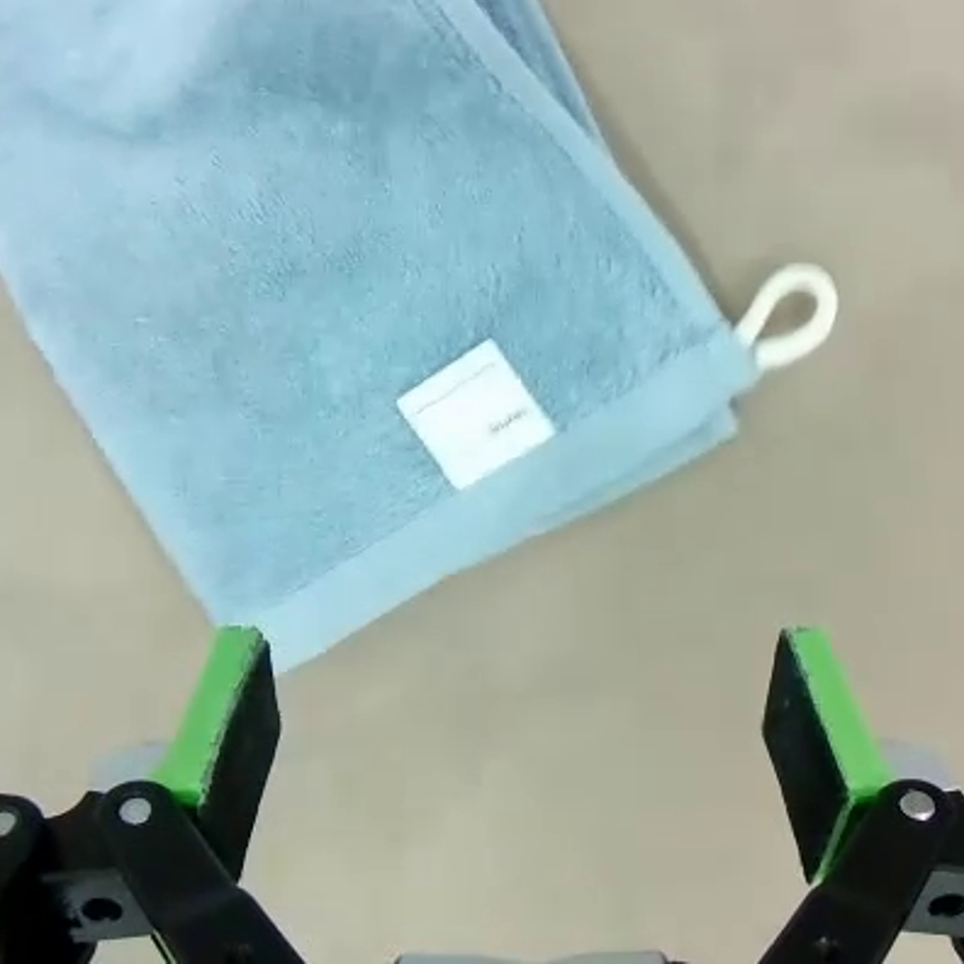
Is the small white label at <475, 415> less than 5 centimeters in width?

yes

Relative to the small white label at <475, 415>, where is the towel at <344, 283> along the camera's left/right, up/down and forward/back axes? [centimetres] Round it.

left 4 centimeters / up 4 centimeters / back 1 centimeter

